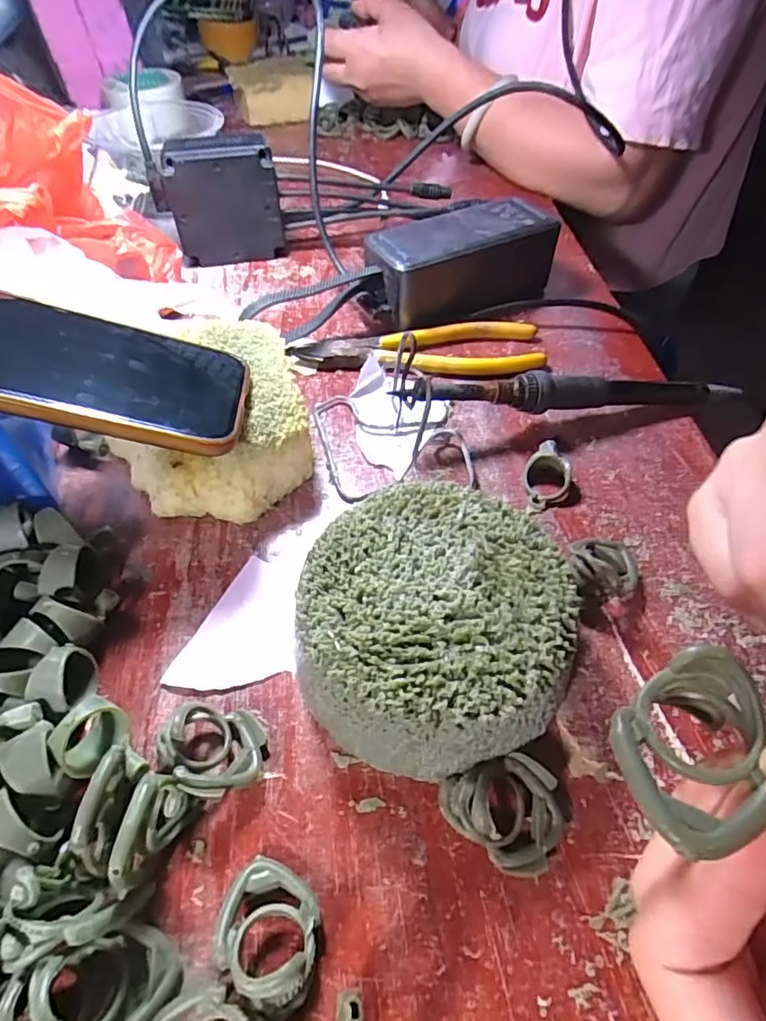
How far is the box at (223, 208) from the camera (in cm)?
41.1
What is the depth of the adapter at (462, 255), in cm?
37.3
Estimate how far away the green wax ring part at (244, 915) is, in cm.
15.8
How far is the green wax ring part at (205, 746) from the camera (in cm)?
19.3
